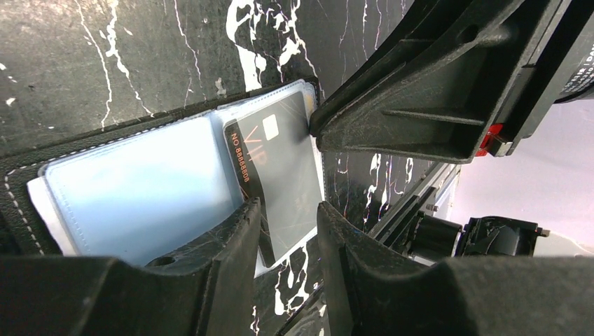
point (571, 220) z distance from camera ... 554 millimeters
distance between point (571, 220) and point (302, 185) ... 641 millimeters
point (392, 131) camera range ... 153 millimeters
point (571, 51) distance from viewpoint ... 124 millimeters
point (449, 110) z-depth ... 146 millimeters
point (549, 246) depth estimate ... 331 millimeters
